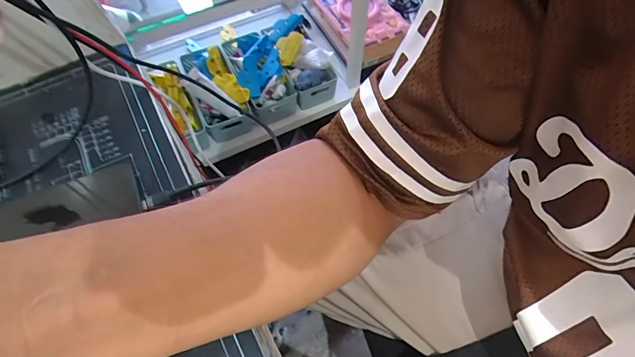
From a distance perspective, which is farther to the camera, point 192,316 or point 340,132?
point 340,132

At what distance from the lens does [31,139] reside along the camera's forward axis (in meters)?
0.291

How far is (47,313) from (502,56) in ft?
0.742

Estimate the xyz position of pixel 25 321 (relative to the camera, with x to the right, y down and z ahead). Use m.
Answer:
(-0.088, 0.043, 0.115)

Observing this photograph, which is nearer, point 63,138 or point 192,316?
point 192,316

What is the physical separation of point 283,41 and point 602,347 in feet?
2.612

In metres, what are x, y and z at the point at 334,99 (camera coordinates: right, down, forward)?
(0.042, -0.192, 0.926)

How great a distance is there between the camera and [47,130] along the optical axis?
29.6 centimetres

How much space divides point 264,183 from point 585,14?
0.175 m

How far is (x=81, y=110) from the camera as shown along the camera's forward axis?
0.994 ft

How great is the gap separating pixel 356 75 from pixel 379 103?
737 mm

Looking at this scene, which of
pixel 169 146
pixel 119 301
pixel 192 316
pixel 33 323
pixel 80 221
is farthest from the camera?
pixel 80 221

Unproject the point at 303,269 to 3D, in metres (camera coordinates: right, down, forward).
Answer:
(-0.008, 0.051, 0.214)

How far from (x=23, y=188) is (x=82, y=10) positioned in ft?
0.466

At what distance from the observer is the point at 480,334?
39.1 centimetres

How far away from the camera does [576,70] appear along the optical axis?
0.189 metres

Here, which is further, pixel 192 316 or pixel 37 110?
pixel 37 110

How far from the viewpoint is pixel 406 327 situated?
43.9 centimetres

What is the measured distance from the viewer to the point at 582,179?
201 millimetres

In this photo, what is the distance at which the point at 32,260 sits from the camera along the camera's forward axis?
4.91 inches

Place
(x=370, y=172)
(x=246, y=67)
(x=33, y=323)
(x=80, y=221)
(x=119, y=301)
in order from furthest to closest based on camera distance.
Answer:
(x=246, y=67)
(x=80, y=221)
(x=370, y=172)
(x=119, y=301)
(x=33, y=323)

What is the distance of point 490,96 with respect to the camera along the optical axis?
21.2 centimetres
